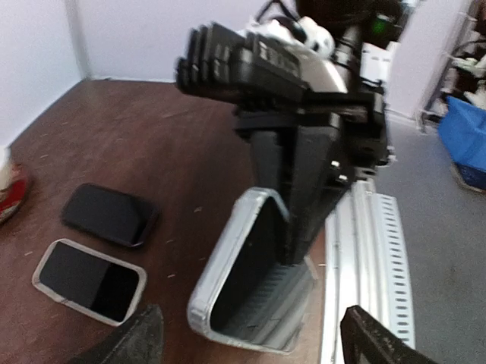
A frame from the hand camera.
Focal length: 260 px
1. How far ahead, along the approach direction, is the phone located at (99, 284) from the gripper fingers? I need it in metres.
About 0.12 m.
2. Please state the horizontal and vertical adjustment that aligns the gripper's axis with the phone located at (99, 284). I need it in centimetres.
Left 18 cm, down 12 cm.
